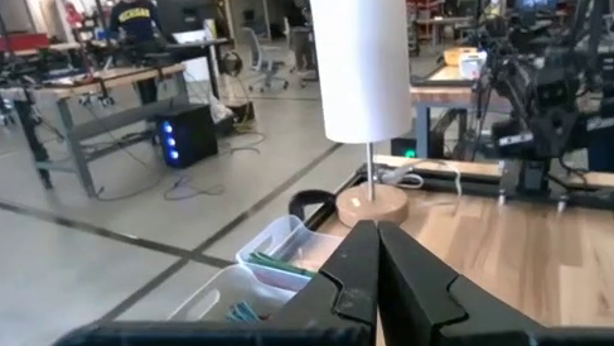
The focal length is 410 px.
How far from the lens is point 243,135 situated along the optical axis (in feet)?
15.296

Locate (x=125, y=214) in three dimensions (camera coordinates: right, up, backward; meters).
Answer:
(-1.328, -0.302, -3.114)

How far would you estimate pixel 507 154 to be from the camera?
62.9 centimetres

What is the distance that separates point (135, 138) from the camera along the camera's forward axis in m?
4.037

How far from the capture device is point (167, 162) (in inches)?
157.15

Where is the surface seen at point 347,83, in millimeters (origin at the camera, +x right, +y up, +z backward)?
(67, 145, -663)

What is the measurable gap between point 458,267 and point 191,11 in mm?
4368

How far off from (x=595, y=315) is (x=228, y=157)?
379.0 cm

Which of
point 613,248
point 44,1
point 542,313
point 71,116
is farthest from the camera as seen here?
point 44,1

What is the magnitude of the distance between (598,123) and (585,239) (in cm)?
20.9

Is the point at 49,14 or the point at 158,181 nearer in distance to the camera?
the point at 158,181

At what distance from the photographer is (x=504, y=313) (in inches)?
2.33

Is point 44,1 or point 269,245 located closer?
point 269,245

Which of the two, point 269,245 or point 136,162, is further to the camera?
point 136,162

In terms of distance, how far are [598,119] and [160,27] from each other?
4217mm

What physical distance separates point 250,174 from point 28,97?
6.074ft

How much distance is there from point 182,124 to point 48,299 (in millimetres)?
1955

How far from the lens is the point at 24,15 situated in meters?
4.592

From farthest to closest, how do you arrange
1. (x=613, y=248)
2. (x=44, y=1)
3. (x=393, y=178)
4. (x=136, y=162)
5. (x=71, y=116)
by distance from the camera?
(x=44, y=1)
(x=136, y=162)
(x=71, y=116)
(x=393, y=178)
(x=613, y=248)

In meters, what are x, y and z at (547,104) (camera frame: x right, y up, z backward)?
(0.362, 0.104, -0.584)

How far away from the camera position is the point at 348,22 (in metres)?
0.626

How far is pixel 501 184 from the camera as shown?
809mm

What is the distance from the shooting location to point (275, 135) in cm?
453.5
